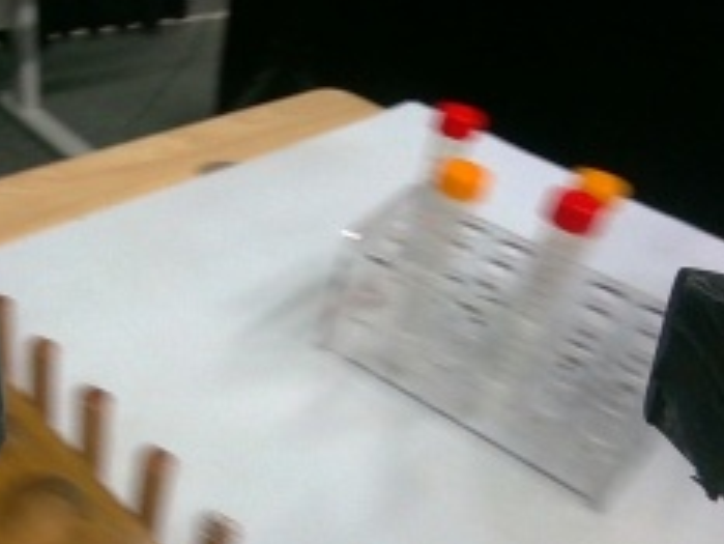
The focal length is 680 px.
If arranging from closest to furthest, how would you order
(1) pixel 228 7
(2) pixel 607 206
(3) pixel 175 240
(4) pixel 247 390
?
(2) pixel 607 206
(4) pixel 247 390
(3) pixel 175 240
(1) pixel 228 7

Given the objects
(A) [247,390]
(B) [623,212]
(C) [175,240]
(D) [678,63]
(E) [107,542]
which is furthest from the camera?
(D) [678,63]

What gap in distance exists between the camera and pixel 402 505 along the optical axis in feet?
0.97

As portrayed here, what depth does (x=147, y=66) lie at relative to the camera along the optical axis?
224.5 centimetres

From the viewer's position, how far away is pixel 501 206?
1.813 ft

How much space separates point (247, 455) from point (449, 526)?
3.58 inches

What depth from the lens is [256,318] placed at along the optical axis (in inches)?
14.59

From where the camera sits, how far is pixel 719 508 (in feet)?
1.13

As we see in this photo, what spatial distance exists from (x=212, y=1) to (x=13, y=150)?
1.49 metres

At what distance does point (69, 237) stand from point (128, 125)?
161.4 centimetres

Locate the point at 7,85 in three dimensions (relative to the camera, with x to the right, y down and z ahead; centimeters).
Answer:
(-104.9, -55.6, 186.9)

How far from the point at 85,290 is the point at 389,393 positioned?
17.2cm

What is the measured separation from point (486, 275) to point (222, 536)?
195mm

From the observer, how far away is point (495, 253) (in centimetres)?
35.1

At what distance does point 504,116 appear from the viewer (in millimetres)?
1197

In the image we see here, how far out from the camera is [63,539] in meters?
0.16

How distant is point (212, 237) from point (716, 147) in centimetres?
77.4

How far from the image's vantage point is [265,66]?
1586 mm

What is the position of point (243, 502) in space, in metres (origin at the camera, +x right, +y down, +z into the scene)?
(-0.049, 0.095, 0.276)

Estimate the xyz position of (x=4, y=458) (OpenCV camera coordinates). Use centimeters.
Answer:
(-9.5, 5.0, 16.8)

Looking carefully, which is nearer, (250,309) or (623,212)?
(250,309)

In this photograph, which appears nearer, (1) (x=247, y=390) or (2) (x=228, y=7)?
(1) (x=247, y=390)

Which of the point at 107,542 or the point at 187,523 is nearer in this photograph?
the point at 107,542
